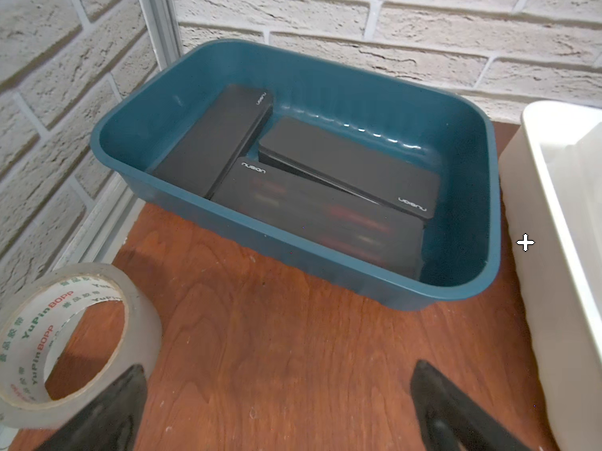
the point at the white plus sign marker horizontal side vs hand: right
